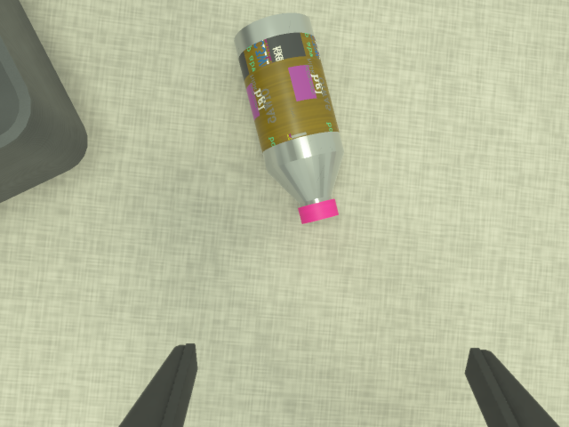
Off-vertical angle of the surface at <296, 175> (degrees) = 46°
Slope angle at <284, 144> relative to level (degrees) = 32°
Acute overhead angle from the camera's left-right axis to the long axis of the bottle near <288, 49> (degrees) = 76°
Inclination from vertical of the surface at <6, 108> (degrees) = 90°
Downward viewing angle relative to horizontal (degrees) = 84°
